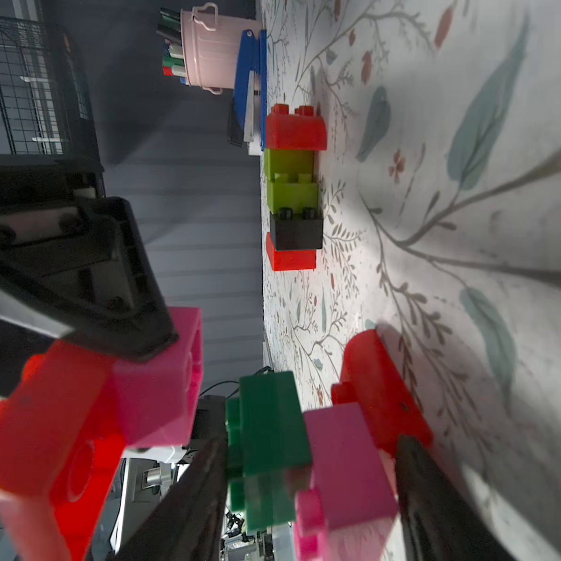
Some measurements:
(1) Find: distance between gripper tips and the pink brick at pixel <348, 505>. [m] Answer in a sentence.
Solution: Right now, the pink brick at pixel <348, 505> is 0.016 m from the gripper tips.
